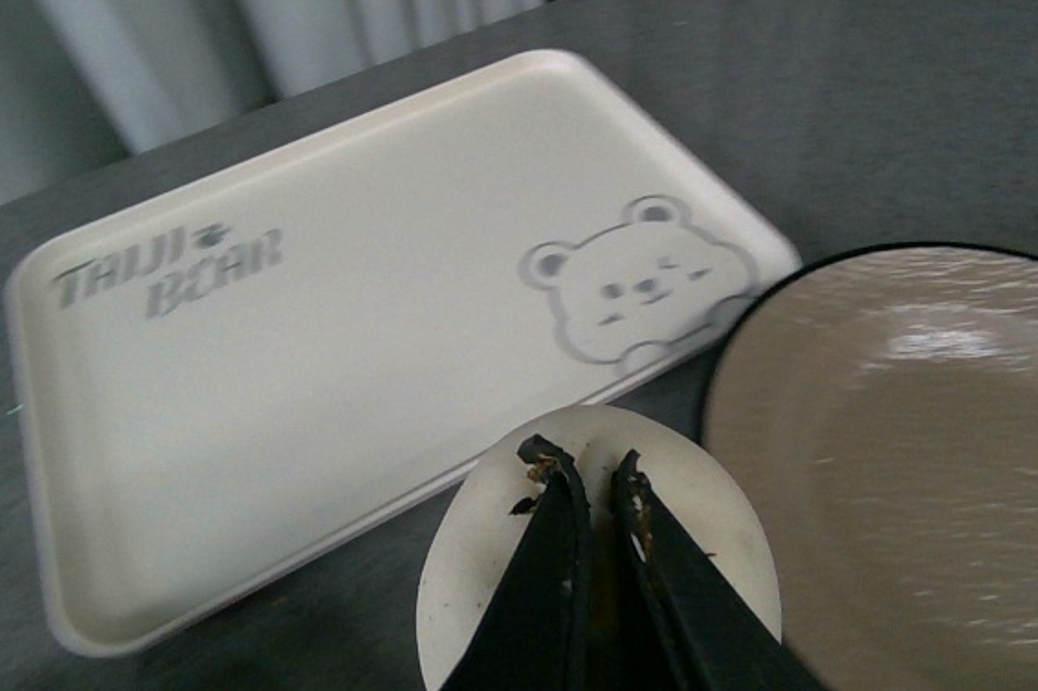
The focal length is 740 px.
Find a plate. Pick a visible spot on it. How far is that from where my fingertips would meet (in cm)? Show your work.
Where the fingertips would meet: pixel (587, 496), depth ≈ 10.2 cm
Plate: pixel (263, 358), depth ≈ 38.6 cm
Ahead = object depth − fingertip depth = 38.6 − 10.2 = 28.4 cm
Right of the fingertips ≈ -14.6 cm
Down from the fingertips ≈ -1.3 cm
Total distance = √(ahead² + right² + down²) = √(28.4² + (-14.6)² + (-1.3)²) = 32.0 cm
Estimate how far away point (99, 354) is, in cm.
39.8
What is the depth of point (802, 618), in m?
0.250
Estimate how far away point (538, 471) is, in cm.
10.4
